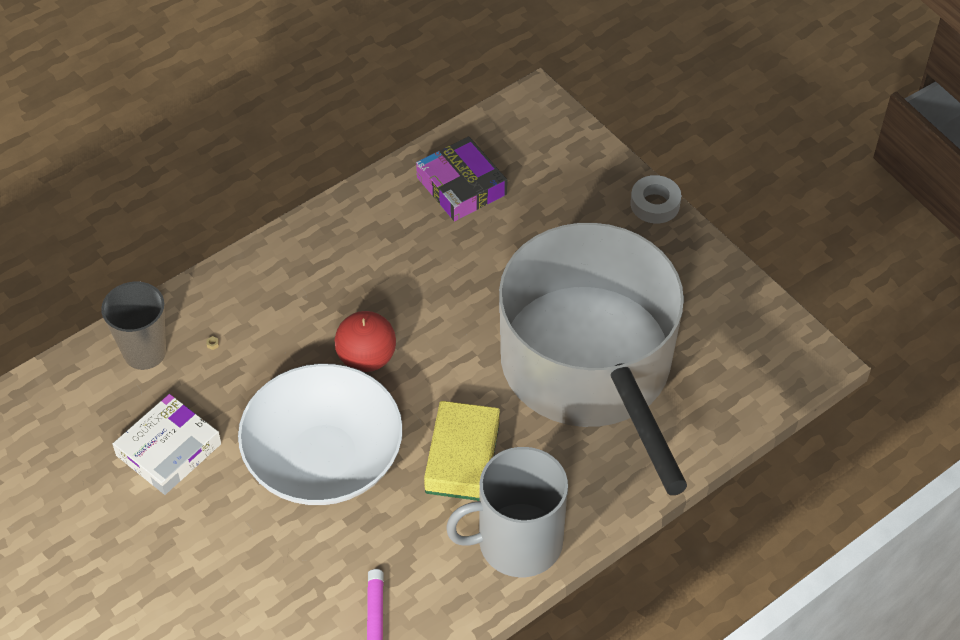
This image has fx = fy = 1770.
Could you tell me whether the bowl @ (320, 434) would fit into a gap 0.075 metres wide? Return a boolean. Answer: false
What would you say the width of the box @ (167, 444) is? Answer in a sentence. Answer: The span of the box @ (167, 444) from edge to edge is 0.09 metres.
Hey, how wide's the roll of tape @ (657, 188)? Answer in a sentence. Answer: The roll of tape @ (657, 188) is approximately 0.06 metres in width.
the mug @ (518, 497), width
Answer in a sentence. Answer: The true width of the mug @ (518, 497) is 0.10 metres.
